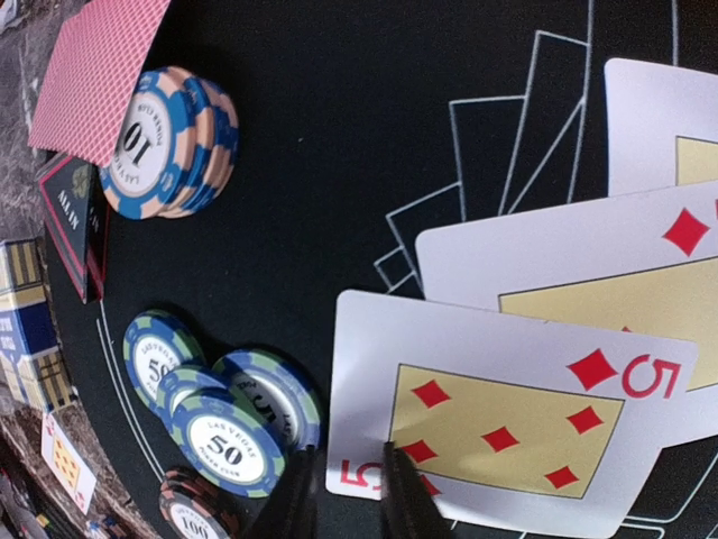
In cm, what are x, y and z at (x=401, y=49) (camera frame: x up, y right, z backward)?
(4.9, 1.2, -7.6)

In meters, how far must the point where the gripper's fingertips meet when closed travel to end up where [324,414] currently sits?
0.016

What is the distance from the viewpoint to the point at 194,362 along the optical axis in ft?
0.349

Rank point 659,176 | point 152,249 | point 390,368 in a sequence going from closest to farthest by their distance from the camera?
point 659,176
point 390,368
point 152,249

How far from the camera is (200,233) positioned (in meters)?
0.104

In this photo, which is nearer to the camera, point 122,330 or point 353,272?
point 353,272

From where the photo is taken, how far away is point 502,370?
0.262 feet

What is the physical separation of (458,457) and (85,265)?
138mm

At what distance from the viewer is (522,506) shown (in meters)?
0.083

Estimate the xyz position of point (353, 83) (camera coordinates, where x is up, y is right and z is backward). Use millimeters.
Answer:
(43, 1, -81)

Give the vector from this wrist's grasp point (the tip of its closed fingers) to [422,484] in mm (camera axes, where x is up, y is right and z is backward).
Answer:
(5, 16, 19)

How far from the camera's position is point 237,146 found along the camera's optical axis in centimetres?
9.4

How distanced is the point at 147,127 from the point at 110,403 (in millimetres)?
126

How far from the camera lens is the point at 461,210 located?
0.255ft

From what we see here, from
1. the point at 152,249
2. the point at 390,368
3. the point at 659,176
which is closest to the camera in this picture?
the point at 659,176

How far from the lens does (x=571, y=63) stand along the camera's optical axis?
0.063 metres

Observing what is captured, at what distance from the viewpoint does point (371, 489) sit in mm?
98

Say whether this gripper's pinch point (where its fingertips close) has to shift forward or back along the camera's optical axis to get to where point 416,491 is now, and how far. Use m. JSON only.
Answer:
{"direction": "back", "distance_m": 0.020}

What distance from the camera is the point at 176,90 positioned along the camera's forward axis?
3.13 inches

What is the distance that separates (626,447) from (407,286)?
0.228 ft

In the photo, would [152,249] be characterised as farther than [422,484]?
Yes

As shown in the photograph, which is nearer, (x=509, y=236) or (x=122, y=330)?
(x=509, y=236)

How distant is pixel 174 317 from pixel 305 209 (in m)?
0.059

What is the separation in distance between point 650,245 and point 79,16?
215 mm

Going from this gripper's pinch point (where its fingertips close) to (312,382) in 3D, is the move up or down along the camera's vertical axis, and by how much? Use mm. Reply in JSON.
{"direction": "up", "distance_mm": 22}

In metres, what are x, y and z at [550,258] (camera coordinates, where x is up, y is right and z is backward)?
(0.002, 0.042, -0.072)

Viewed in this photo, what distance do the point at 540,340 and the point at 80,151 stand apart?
0.138 m
